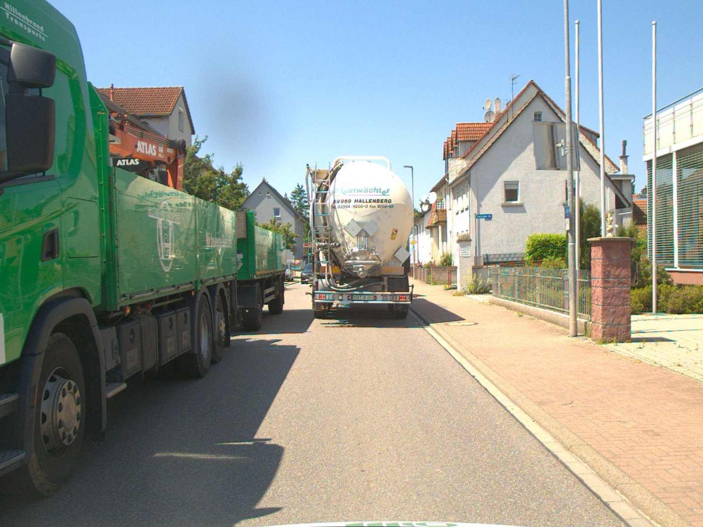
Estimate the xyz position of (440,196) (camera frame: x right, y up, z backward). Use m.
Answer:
(7.44, 5.38, -59.26)

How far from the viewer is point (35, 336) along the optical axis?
439cm

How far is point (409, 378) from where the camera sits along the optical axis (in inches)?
363

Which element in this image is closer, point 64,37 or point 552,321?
point 64,37

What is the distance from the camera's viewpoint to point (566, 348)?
11.7 meters

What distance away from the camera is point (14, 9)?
4.32m

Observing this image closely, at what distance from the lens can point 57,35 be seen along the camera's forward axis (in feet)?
16.3

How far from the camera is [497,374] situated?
9309mm

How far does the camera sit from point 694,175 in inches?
753

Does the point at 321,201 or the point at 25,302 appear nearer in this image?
the point at 25,302

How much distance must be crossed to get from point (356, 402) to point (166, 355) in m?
2.09

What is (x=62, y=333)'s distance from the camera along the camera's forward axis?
4.77 meters

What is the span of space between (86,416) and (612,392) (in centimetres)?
549

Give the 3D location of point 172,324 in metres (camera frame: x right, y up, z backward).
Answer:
(-1.98, -0.64, -7.88)

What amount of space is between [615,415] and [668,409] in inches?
23.0

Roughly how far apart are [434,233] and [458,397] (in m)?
56.6

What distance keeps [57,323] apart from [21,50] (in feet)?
5.35

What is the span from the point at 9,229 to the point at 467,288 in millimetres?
26332

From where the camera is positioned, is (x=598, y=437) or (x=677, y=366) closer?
(x=598, y=437)

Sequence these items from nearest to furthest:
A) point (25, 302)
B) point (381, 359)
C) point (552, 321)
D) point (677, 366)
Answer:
1. point (25, 302)
2. point (677, 366)
3. point (381, 359)
4. point (552, 321)

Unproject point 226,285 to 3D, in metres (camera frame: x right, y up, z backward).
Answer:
(-1.98, -0.33, -11.29)

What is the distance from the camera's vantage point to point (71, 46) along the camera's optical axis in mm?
5158

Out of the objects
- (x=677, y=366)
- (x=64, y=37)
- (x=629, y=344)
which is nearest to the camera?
(x=64, y=37)
